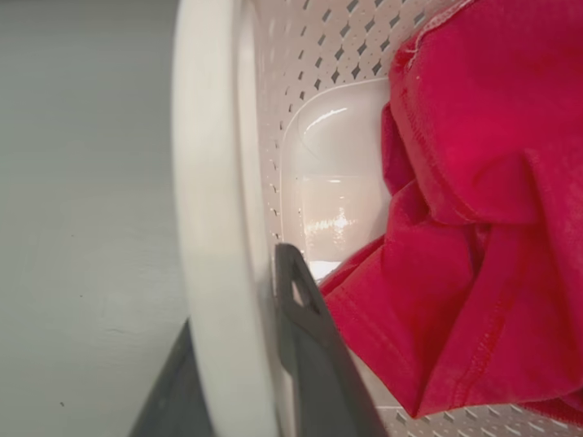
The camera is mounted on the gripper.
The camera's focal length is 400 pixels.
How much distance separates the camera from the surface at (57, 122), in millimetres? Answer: 201 mm.
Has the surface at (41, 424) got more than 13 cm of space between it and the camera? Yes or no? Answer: Yes.
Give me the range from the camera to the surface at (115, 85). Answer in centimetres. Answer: 20.5 cm.
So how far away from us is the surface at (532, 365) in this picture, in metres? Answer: 0.134 m.
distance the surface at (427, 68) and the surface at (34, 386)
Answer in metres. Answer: 0.230 m.
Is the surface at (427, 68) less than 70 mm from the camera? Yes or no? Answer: No.
